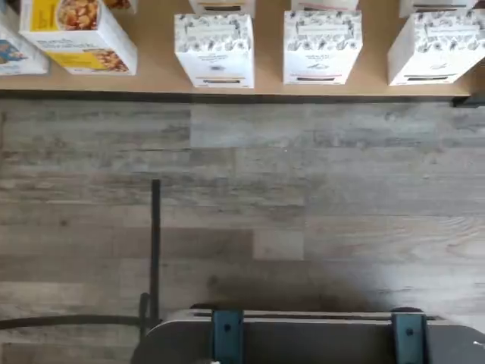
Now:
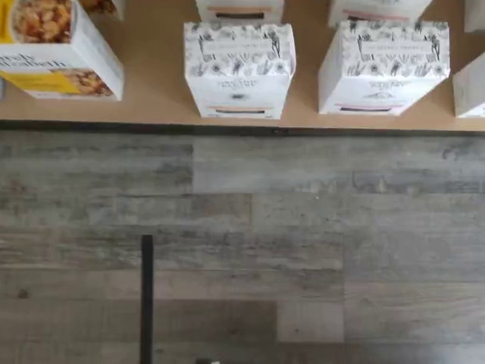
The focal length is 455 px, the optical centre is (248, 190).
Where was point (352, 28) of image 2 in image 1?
[292, 16]
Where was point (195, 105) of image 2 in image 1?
[187, 77]
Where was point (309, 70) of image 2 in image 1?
[277, 50]
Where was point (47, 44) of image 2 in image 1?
[81, 31]
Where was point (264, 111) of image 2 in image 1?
[239, 81]
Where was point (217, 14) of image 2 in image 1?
[205, 8]
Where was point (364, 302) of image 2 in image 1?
[320, 230]
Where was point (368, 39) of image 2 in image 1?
[303, 24]
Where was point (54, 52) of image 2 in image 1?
[86, 37]
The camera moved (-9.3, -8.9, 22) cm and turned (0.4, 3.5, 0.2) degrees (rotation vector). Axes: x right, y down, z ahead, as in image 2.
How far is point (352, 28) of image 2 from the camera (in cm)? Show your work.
Match in image 1: (292, 16)
Lens distortion: small
With the camera's turn undone = (292, 16) rotated by (-0.4, -3.5, -0.2) degrees = (263, 20)
Parallax in x = 263 - 352 = -89 px
Pixels from centre = 263 - 248 = 15 px
Depth = (focal length * move right - pixels from centre * move ahead) / parallax = (455 * (-9.3) - 15 * 22) / (-89) = (-4231.5 - 330) / (-89) = -4561.5 / (-89) = 51.3 cm
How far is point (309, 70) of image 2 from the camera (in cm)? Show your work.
Match in image 1: (277, 50)
Lens distortion: small
With the camera's turn undone = (277, 50) rotated by (-0.4, -3.5, -0.2) degrees = (249, 54)
Parallax in x = 249 - 309 = -60 px
Pixels from centre = 249 - 248 = 1 px
Depth = (focal length * move right - pixels from centre * move ahead) / parallax = (455 * (-9.3) - 1 * 22) / (-60) = (-4231.5 - 22) / (-60) = -4253.5 / (-60) = 70.9 cm
